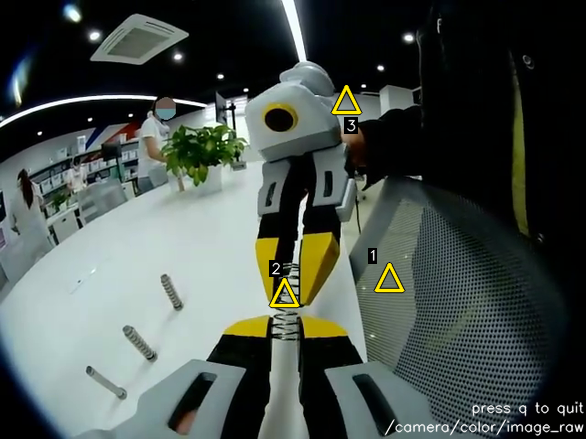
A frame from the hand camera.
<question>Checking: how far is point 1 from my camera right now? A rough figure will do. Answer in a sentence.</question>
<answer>Relative to the camera, point 1 sits at a depth of 24 centimeters.</answer>
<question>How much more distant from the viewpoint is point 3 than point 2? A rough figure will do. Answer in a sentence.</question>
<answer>How much farther point 3 is than point 2 from the camera: 425 centimeters.</answer>
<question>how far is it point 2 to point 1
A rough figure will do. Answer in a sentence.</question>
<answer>Taking depth into account, point 2 and point 1 are 18 centimeters apart.</answer>
